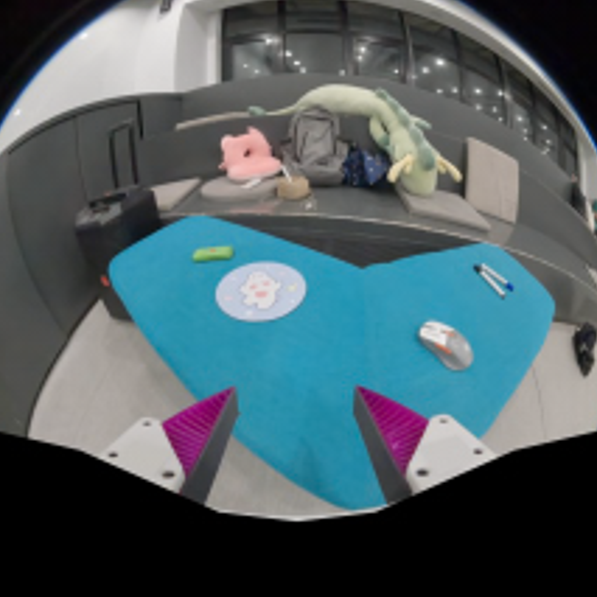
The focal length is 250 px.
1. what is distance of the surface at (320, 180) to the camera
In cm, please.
about 112.3 cm
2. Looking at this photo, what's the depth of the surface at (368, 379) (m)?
about 0.370 m
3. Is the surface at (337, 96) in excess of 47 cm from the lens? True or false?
true
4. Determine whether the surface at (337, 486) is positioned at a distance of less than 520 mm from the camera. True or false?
true
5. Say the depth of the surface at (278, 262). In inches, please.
about 24.8 in
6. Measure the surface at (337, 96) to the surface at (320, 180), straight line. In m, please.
about 0.577 m
